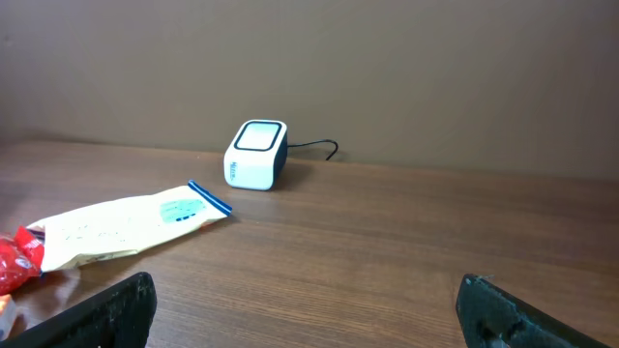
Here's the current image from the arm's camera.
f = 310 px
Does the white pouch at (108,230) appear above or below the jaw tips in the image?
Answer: Above.
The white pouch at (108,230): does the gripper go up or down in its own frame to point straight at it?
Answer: Down.
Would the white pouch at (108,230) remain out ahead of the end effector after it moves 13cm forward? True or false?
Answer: True.
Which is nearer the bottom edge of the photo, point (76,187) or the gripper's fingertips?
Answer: The gripper's fingertips.
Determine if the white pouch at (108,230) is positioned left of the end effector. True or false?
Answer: True.
